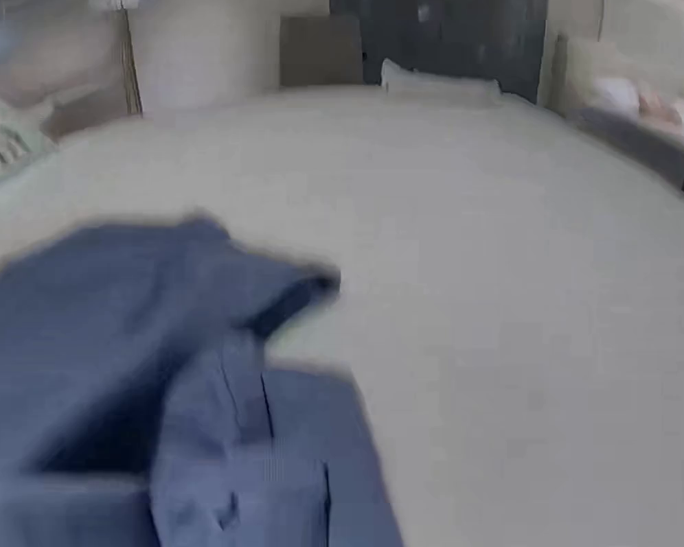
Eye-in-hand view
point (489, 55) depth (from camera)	241.4 cm
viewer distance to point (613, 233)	31.2 cm
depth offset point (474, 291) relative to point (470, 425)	8.4 cm
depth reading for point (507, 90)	254.4 cm
